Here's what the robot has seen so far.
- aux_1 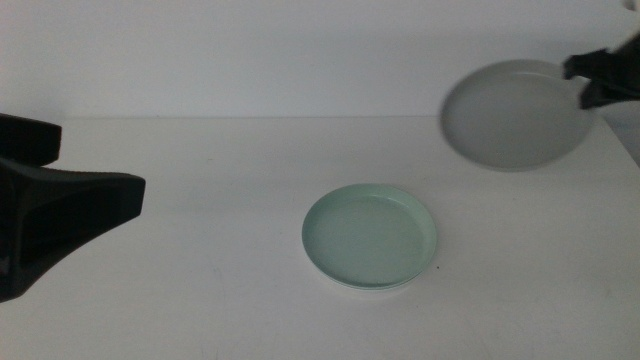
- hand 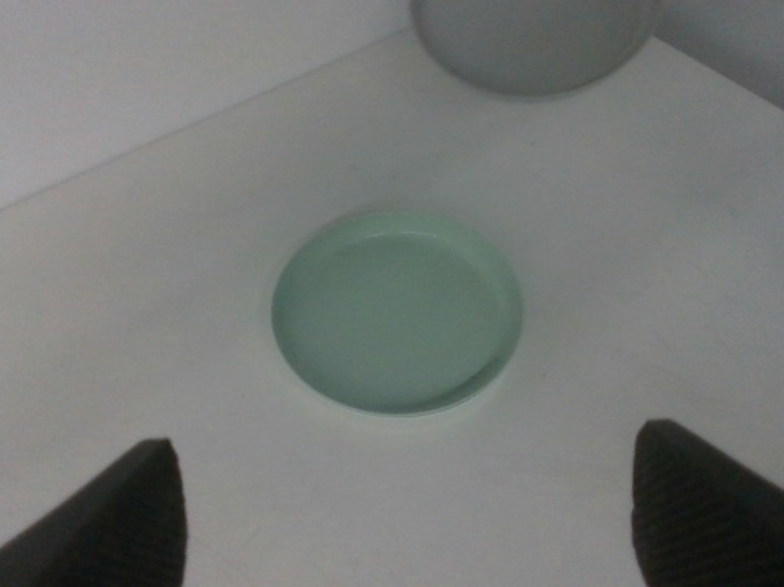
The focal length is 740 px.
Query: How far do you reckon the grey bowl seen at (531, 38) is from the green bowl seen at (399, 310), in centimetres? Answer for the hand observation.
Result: 39.5 cm
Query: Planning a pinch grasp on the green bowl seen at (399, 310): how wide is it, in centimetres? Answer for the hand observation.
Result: 18.9 cm
